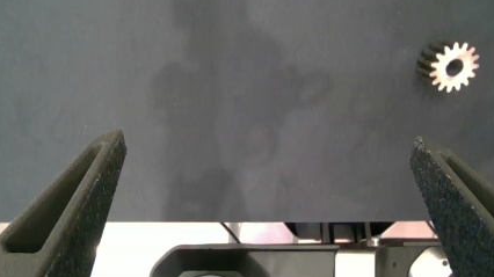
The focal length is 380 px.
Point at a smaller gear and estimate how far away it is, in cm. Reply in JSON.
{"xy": [447, 63], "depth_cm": 32.0}
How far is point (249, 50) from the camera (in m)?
0.332
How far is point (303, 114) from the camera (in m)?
0.359
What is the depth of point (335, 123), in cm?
36.4
